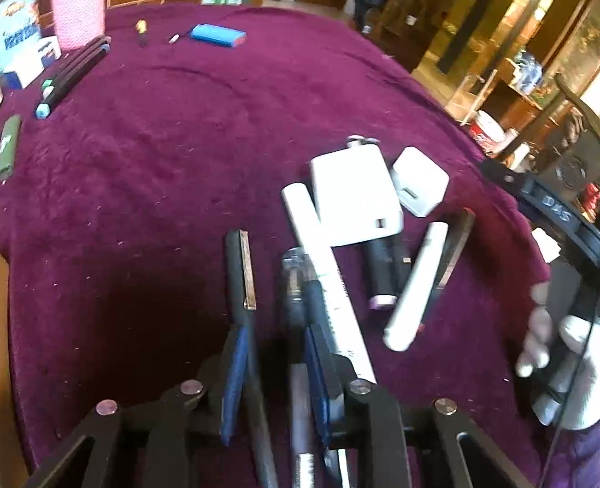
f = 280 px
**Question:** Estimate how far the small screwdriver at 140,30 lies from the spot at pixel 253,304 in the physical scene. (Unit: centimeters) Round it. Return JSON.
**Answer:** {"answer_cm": 42}

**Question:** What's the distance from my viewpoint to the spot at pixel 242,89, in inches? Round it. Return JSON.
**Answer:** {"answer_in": 10}

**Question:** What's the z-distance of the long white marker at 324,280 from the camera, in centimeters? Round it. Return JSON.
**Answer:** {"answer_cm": 15}

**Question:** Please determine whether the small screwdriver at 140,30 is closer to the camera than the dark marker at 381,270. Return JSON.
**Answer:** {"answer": false}

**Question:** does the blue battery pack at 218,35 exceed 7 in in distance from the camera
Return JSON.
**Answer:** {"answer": true}

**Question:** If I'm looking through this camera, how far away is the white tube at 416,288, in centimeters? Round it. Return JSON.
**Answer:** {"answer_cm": 15}

